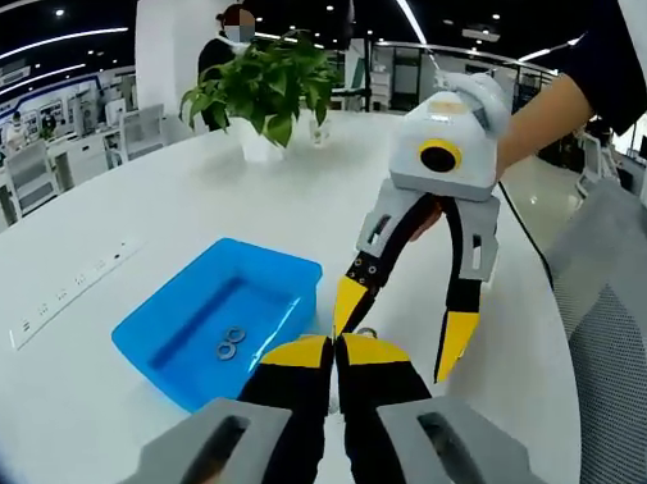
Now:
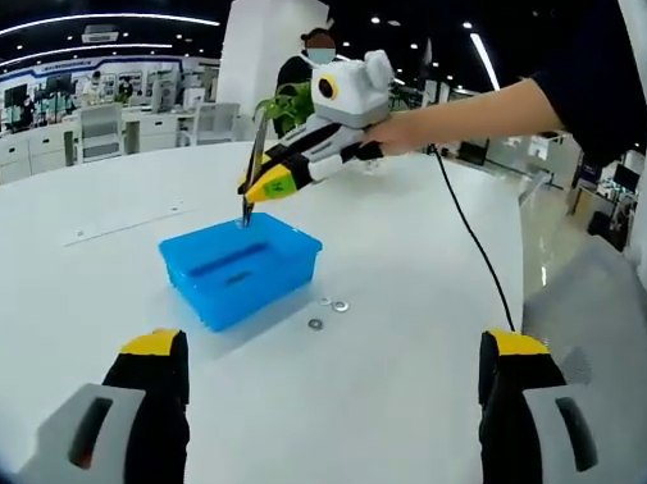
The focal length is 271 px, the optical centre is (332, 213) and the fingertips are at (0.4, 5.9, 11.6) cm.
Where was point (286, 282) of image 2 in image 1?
[295, 326]
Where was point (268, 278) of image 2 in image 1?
[270, 329]
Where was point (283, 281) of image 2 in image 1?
[292, 326]
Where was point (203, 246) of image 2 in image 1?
[164, 311]
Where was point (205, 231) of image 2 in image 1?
[159, 290]
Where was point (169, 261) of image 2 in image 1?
[129, 353]
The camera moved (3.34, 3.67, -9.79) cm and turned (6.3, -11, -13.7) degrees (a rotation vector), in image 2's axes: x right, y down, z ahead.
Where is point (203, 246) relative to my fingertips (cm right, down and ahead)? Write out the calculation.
Same point in image 1: (164, 311)
Lens distortion: too large to triangulate
Depth ≈ 31.7 cm
Right of the camera ≈ -16.5 cm
Down from the camera ≈ 4.2 cm
Offset = (right, down, depth) − fingertips = (-16.5, 4.2, 31.7) − (0.4, 5.9, 11.6) = (-16.9, -1.7, 20.1) cm
Between the fingers? no
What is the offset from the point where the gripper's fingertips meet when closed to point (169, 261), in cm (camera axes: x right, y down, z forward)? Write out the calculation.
Same point in image 1: (129, 353)
Lens distortion: too large to triangulate
Depth ≈ 24.5 cm
Right of the camera ≈ -17.1 cm
Down from the camera ≈ 5.1 cm
Offset = (right, down, depth) − fingertips = (-17.1, 5.1, 24.5) − (0.4, 5.9, 11.6) = (-17.5, -0.8, 12.9) cm
Between the fingers? no
